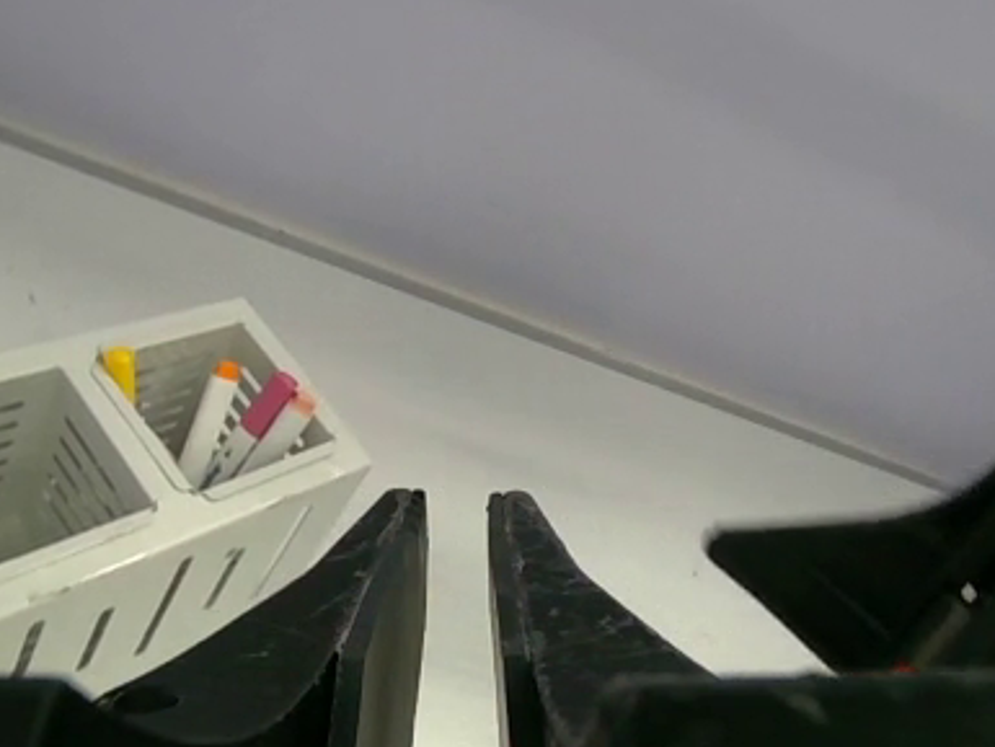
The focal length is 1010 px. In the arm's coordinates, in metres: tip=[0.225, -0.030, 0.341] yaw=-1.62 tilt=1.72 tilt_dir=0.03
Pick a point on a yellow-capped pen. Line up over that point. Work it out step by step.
Yellow-capped pen: at (120, 357)
Going straight down, the gripper lands: below the image
Gap right in the image ≈ -0.065 m
Gap up in the image ≈ 0.219 m
Image right, in the arm's axes = (cos(yaw), sin(yaw)) = (cos(-1.62), sin(-1.62)) = (-0.049, -0.999)
Image up, in the arm's axes = (-sin(yaw), cos(yaw)) = (0.999, -0.049)
Move = gap right * image right + gap up * image up = -0.065 * (-0.049, -0.999) + 0.219 * (0.999, -0.049) = (0.222, 0.054) m
Goal = tip + move = (0.225, -0.030) + (0.222, 0.054) = (0.447, 0.024) m
Distance to move = sqrt(0.222^2 + 0.054^2) = 0.228 m
Lined up to begin with (within 0.02 m)? 0.228 >= 0.02, so no
